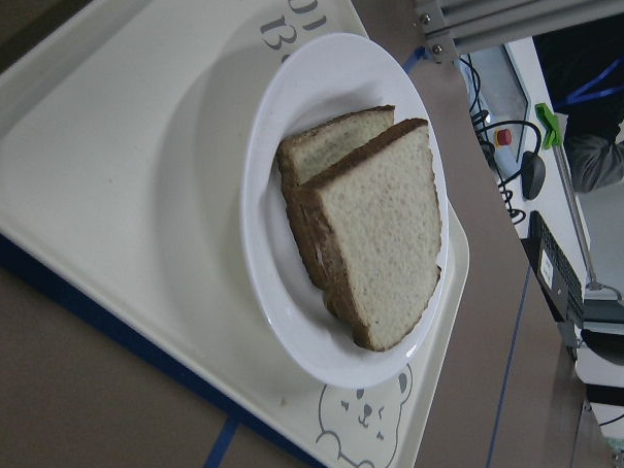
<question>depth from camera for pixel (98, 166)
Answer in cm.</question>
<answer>About 20.9 centimetres</answer>
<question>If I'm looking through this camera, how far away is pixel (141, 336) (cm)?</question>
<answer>About 22.4 centimetres</answer>
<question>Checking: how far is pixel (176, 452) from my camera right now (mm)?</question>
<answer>About 237 millimetres</answer>
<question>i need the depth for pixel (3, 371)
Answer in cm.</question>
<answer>About 18.1 centimetres</answer>
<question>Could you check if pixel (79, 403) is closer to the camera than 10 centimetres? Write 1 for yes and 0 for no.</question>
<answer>0</answer>
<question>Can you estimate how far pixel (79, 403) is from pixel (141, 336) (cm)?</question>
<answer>About 3.7 centimetres</answer>
